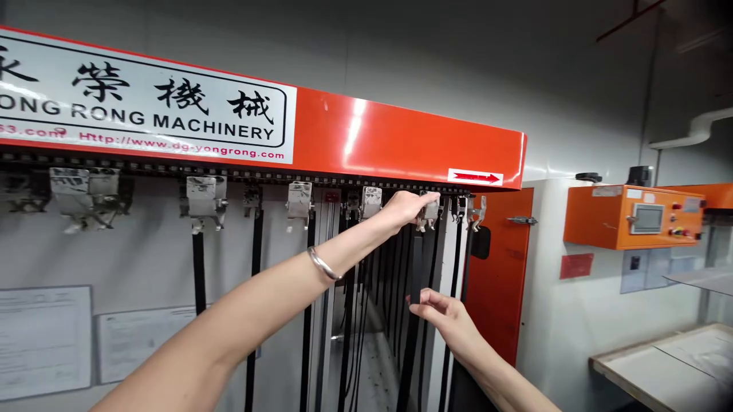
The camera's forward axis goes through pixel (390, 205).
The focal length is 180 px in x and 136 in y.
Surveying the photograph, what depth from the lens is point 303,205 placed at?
0.815ft

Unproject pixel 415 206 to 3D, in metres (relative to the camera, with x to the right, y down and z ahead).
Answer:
(0.035, 0.002, 0.255)

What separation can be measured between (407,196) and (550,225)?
3.019 feet

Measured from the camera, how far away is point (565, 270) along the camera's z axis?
0.84m

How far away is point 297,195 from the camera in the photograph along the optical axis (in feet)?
0.80

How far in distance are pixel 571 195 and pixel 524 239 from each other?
0.34 metres

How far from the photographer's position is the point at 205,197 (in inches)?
8.57

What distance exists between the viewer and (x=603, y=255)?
2.919 ft

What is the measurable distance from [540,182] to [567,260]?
1.595 ft

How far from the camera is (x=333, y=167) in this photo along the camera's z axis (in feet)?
0.88

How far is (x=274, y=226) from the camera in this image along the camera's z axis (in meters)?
0.49

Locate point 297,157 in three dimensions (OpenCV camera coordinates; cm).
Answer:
(-12.8, -8.9, 25.5)

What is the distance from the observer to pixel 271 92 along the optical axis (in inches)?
9.39

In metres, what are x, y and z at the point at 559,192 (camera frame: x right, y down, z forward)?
(0.772, -0.080, 0.838)

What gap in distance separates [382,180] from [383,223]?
12.3cm

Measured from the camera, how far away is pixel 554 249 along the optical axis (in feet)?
2.76

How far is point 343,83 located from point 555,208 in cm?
181.5
